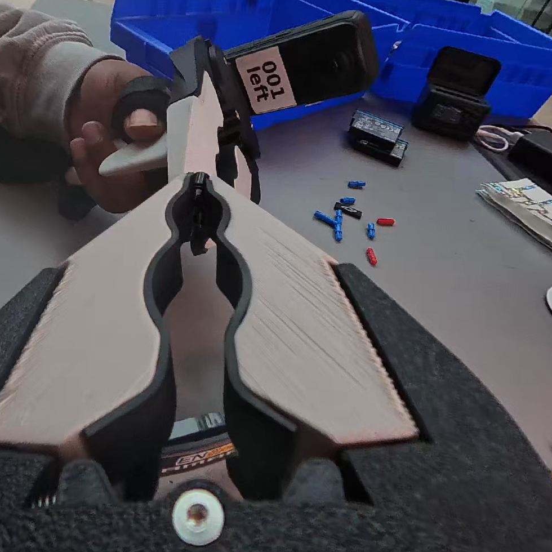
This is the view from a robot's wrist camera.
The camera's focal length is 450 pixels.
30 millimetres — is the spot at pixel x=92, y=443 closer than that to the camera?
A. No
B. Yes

A

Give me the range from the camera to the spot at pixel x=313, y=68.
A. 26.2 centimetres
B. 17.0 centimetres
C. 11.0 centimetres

A

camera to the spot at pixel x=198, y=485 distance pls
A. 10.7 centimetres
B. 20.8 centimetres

B

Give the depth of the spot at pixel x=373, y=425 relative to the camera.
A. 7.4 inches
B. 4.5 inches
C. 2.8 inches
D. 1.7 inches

C

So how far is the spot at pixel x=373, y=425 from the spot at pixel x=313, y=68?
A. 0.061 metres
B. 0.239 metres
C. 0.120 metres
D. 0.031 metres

B

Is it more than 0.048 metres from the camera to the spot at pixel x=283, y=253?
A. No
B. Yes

B

